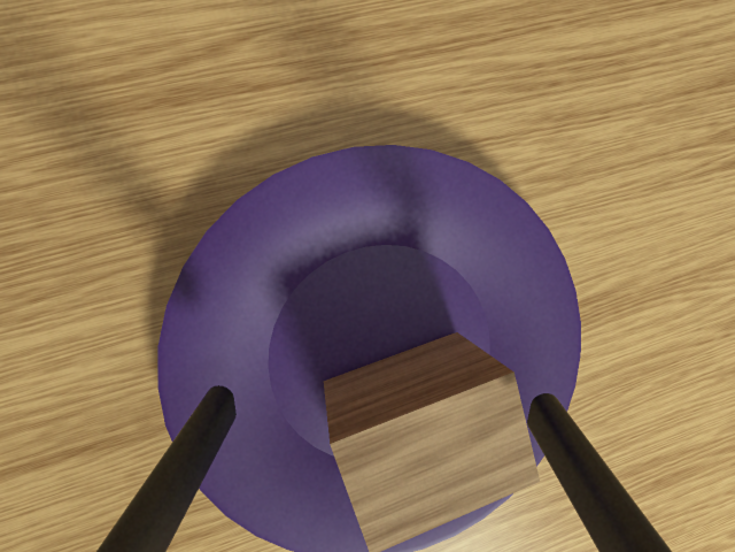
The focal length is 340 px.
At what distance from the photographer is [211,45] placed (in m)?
0.148

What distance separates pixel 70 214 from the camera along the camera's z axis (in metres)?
0.148

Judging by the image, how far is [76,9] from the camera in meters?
0.138

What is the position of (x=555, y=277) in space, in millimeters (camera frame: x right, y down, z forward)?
(96, 1, 174)

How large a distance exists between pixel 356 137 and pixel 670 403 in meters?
0.256

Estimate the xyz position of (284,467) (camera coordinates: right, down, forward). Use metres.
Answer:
(-0.042, 0.096, 0.171)

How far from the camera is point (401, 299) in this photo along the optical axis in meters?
0.175

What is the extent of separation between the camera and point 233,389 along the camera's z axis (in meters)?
0.160

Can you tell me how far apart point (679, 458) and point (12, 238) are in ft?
1.293

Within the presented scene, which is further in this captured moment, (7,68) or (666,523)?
(666,523)

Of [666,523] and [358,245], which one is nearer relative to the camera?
[358,245]

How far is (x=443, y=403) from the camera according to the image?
127 mm

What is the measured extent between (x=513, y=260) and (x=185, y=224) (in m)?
0.160

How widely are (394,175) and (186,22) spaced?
10.9 cm

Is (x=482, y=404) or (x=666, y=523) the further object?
(x=666, y=523)

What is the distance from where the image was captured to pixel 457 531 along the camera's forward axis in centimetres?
18.4

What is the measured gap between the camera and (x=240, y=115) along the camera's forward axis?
154mm
